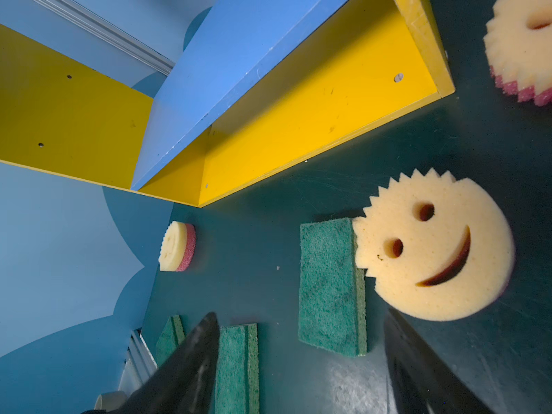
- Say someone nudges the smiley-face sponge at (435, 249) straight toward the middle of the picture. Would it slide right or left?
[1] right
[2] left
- 2
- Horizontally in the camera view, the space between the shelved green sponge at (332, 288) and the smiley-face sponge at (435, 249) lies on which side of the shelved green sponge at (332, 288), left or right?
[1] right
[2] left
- 1
